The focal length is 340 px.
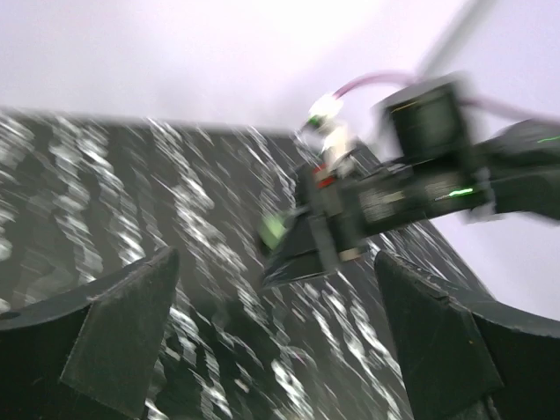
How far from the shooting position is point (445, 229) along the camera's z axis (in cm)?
85.7

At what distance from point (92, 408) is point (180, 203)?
48.7cm

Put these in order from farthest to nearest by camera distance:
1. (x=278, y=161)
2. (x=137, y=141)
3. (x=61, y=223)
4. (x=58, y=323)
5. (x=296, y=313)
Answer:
1. (x=278, y=161)
2. (x=137, y=141)
3. (x=296, y=313)
4. (x=61, y=223)
5. (x=58, y=323)

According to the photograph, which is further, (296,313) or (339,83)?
(339,83)

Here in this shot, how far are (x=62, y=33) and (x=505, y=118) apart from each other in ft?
2.836

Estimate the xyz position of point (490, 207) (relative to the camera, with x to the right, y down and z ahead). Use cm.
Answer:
(17.2, -0.2, 27.7)

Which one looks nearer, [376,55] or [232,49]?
[232,49]

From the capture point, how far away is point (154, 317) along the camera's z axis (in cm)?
12.1

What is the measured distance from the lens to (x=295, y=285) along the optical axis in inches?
21.30

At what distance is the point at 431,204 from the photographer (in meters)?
0.298

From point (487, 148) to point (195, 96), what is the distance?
1.810 ft

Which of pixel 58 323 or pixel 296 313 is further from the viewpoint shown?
pixel 296 313

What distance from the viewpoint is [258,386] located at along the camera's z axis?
16.31 inches

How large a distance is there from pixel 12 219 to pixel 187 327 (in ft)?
0.833

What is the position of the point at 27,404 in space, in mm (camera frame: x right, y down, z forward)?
(-48, 37, 65)

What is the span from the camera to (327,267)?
298 mm

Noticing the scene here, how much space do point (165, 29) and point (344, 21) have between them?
0.357 metres

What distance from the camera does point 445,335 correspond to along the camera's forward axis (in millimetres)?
86

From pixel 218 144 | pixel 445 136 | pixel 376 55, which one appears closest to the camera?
pixel 445 136

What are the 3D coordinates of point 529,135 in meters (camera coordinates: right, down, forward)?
(0.202, -0.061, 0.275)

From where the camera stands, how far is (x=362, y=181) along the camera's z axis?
0.324 metres

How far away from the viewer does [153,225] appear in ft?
1.653

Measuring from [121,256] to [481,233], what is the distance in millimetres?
772
